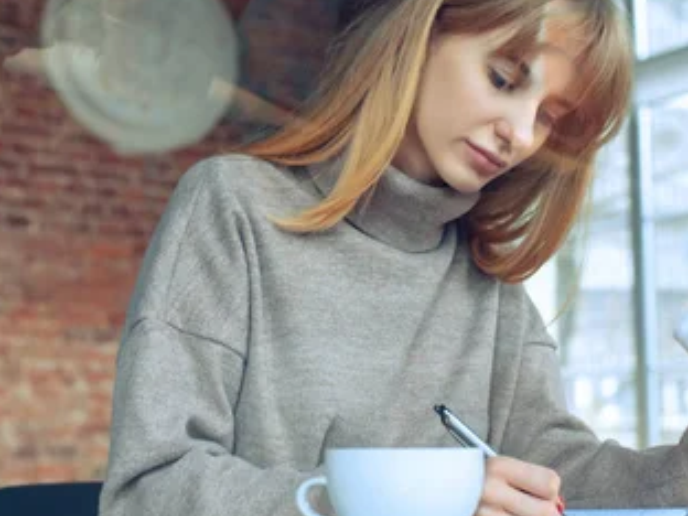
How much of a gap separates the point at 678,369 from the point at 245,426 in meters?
2.90

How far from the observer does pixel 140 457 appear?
100 cm

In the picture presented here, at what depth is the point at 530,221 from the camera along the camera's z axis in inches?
57.6

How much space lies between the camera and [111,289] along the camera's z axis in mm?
4770

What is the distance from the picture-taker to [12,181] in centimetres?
464

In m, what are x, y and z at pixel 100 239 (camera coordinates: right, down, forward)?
(-0.92, -0.07, 4.79)

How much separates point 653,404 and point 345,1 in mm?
2085

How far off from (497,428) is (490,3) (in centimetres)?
49

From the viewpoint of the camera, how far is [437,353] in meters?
1.37

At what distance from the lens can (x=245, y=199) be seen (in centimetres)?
127

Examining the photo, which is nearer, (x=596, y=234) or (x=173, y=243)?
(x=173, y=243)

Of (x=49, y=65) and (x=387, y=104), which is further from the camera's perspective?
(x=49, y=65)

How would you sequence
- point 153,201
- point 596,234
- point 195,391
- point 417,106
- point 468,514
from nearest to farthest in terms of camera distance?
point 468,514, point 195,391, point 417,106, point 596,234, point 153,201

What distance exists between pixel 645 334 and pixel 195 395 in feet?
10.2

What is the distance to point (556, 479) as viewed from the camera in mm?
816

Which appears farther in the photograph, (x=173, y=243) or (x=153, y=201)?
(x=153, y=201)

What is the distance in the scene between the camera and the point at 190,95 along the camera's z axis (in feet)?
16.3

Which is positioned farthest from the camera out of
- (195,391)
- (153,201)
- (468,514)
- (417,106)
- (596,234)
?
(153,201)

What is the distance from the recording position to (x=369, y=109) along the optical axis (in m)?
1.30

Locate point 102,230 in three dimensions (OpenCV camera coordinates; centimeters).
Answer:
(-91, -10, 479)

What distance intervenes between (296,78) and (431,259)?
12.7 ft

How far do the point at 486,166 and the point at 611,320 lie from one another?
2.86 meters

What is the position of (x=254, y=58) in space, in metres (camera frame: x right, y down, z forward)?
(-0.36, -0.82, 5.15)
